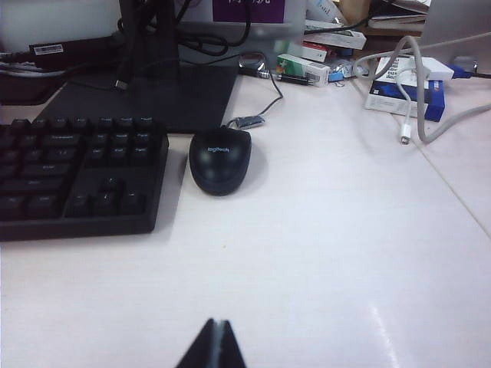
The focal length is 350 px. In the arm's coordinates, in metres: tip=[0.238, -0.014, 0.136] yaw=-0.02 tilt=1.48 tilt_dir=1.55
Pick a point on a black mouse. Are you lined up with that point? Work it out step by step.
Black mouse: pixel (219, 151)
Going straight down, the gripper lands: below the picture
Gap right in the picture ≈ -0.025 m
Gap up in the picture ≈ 0.232 m
Picture right, in the arm's axes = (cos(yaw), sin(yaw)) = (cos(-0.02), sin(-0.02)) = (1.000, -0.020)
Picture up, in the arm's axes = (-sin(yaw), cos(yaw)) = (0.020, 1.000)
Move = gap right × picture right + gap up × picture up = -0.025 × (1.000, -0.020) + 0.232 × (0.020, 1.000) = (-0.020, 0.233) m
New position = tip + move = (0.238, -0.014) + (-0.020, 0.233) = (0.218, 0.219) m
Length of the move = √((-0.020)² + 0.233²) = 0.234 m
Lined up (within 0.02 m)? 0.234 ≥ 0.02, so no
